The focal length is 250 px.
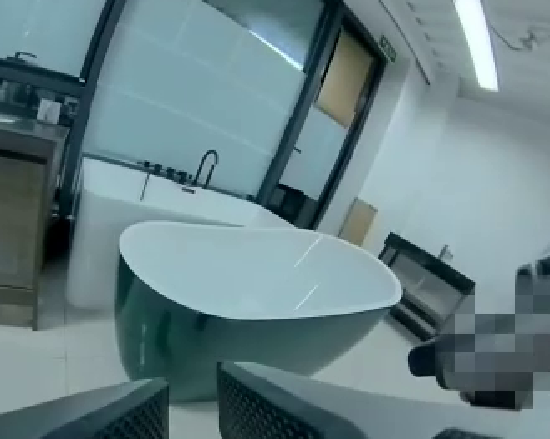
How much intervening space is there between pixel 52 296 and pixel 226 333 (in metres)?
0.899

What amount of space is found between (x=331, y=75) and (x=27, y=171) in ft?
8.226

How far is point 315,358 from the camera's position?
84.5 cm

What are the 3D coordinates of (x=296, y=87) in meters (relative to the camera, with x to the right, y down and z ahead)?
(0.228, -1.122, 2.130)

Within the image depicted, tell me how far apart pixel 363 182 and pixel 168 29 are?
2.207 m

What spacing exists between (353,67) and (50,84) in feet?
8.527

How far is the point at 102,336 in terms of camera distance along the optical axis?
784 mm

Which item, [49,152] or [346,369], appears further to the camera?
[346,369]

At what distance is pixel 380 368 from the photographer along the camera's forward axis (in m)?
1.648

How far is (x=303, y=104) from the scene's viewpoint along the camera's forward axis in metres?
2.174

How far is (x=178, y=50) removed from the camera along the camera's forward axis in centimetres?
140.4

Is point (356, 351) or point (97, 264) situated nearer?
point (97, 264)

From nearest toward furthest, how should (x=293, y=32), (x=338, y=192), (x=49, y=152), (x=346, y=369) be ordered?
(x=49, y=152)
(x=346, y=369)
(x=293, y=32)
(x=338, y=192)

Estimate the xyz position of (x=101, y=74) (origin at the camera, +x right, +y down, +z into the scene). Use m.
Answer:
(-0.952, -0.909, 1.156)

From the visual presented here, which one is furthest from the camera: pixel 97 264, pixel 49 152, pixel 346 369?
pixel 346 369

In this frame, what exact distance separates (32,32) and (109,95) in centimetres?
59.5

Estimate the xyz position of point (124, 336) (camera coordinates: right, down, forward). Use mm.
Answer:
(-429, 353, 606)

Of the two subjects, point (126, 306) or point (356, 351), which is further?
point (356, 351)

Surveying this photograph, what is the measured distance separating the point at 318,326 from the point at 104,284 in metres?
0.851

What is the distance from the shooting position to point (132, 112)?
136.9cm

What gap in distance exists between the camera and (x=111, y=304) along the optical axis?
91.7 cm

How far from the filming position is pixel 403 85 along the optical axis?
8.295 feet

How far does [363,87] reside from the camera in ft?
8.690
